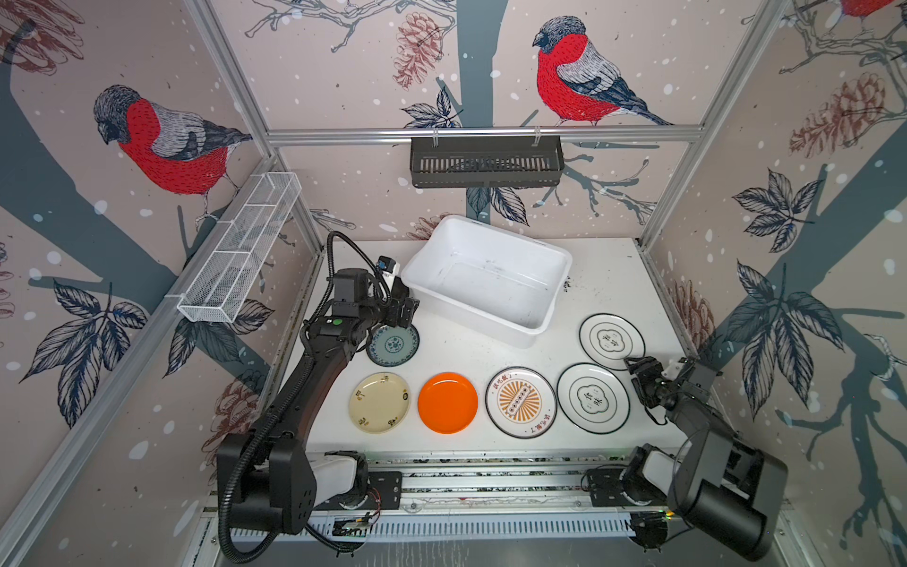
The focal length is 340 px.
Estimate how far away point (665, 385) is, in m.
0.756
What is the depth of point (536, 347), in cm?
97.5
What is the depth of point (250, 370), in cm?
90.7
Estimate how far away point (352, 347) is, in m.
0.594
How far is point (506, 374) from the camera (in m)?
0.904
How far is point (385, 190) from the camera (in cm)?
111.5
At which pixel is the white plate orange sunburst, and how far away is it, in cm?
(520, 400), 86.9 cm
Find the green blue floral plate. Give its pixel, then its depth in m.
(387, 346), 0.975 m
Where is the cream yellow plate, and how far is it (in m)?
(380, 399), 0.876 m
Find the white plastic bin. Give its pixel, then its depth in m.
(500, 282), 1.128 m
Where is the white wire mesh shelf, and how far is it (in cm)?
(250, 222), 85.4 cm
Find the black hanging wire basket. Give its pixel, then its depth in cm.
(471, 162), 107.1 cm
